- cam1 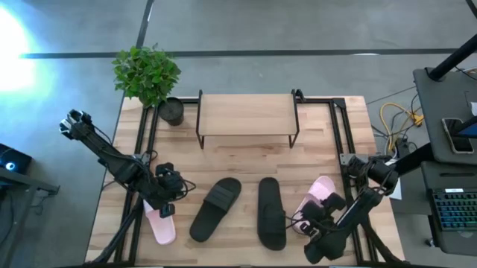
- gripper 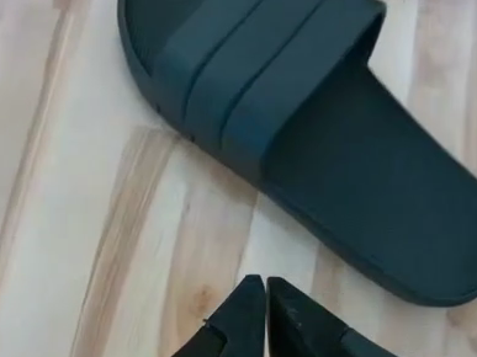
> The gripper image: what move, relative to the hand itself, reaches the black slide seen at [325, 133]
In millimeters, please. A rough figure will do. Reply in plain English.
47 mm to the right, 25 mm up and 143 mm forward in the hand's frame.
